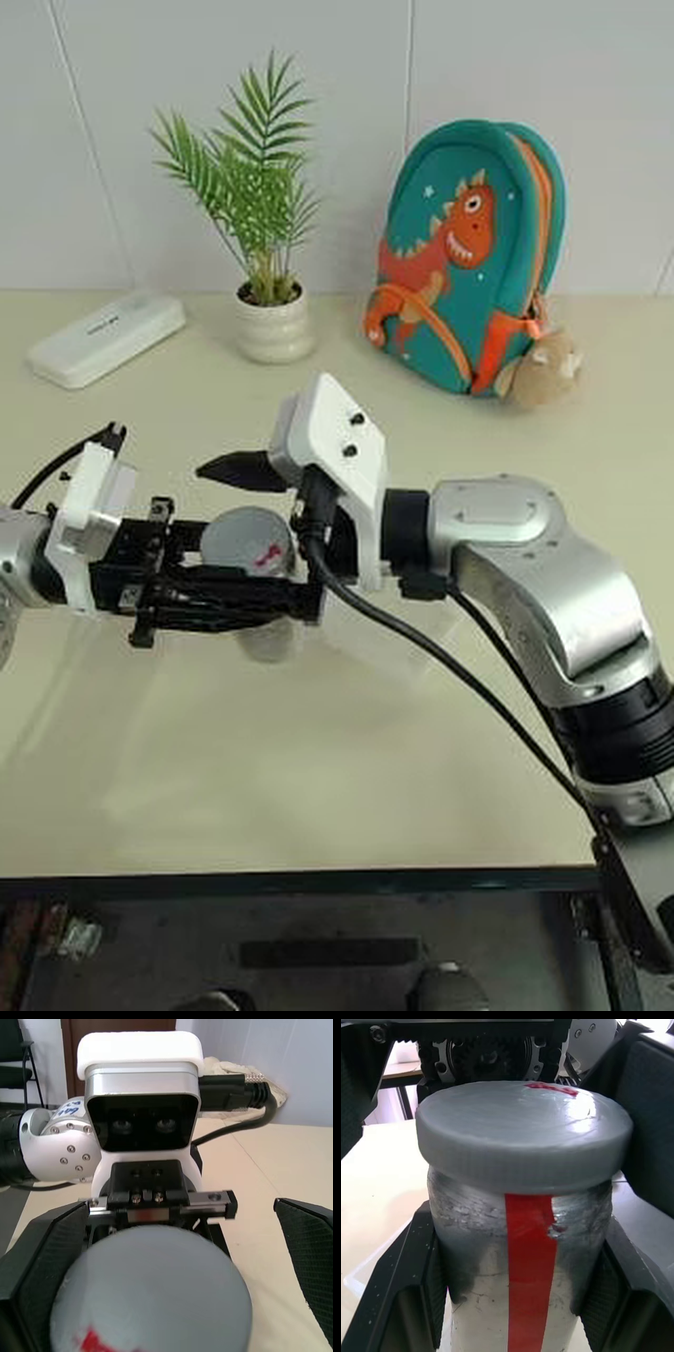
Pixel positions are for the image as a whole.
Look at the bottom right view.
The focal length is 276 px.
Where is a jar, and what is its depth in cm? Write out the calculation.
Location: (522, 1276)
Endpoints: (433, 1216), (610, 1216)
Size in the image = 610 − 433 = 177 px
True size ≈ 4.2 cm
Distance from the camera = focal length × true size / size in the image = 276 × 4.2 / 177 = 6.5 cm
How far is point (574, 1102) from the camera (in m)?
0.07
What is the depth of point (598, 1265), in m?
0.07
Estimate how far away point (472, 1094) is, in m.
0.07
